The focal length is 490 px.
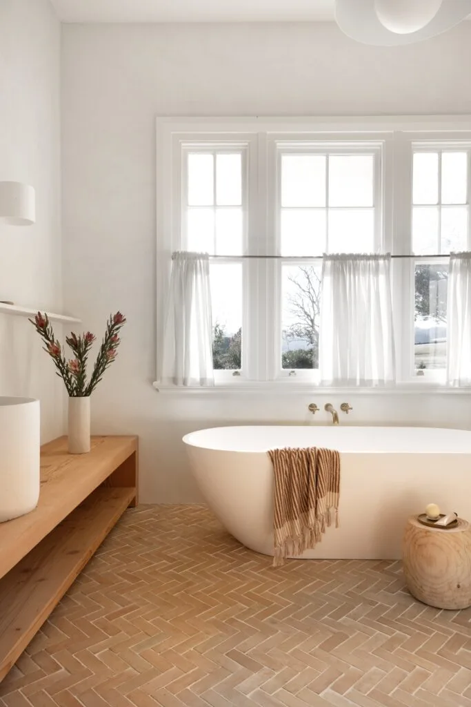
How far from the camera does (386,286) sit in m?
3.36

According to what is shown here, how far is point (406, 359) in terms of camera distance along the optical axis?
11.5 ft

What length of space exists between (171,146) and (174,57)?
0.62m

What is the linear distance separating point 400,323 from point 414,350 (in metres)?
0.23

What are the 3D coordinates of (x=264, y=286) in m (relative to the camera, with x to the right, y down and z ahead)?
(0.21, -0.47, 3.51)

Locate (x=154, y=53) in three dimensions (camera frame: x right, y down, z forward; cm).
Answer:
(-57, -211, 348)

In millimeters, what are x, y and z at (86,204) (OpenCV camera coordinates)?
(-1061, -1064, 3521)

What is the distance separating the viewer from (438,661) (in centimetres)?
182

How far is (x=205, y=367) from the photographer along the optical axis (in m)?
3.38

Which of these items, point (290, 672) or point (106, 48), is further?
point (106, 48)

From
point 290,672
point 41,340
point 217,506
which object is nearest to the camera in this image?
point 290,672

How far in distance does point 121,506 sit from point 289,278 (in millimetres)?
1935

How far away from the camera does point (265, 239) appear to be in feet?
11.6

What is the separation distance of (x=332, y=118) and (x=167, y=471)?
2.75m

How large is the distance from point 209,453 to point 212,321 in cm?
118

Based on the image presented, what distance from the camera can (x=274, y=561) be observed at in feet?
8.37

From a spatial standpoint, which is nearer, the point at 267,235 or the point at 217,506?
the point at 217,506

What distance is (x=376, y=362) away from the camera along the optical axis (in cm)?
336

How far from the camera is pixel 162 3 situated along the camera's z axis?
10.8 ft

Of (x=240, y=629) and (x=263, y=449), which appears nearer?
(x=240, y=629)

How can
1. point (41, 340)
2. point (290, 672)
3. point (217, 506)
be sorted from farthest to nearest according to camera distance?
point (41, 340) → point (217, 506) → point (290, 672)

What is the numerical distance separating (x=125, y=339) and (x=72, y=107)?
1.68m

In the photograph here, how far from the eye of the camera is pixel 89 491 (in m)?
2.37
